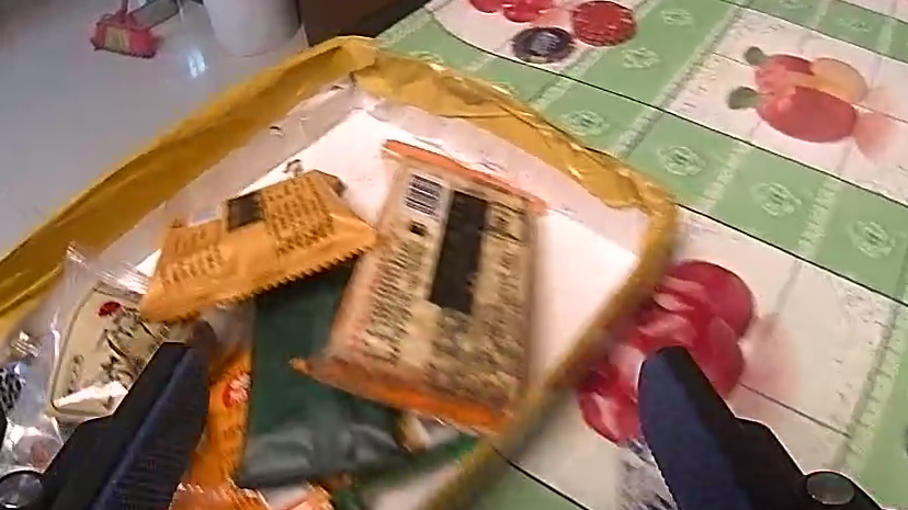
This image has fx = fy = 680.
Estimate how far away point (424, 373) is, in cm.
18.0
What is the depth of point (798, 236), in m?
0.251
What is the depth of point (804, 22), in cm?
37.2
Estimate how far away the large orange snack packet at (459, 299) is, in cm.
21.2
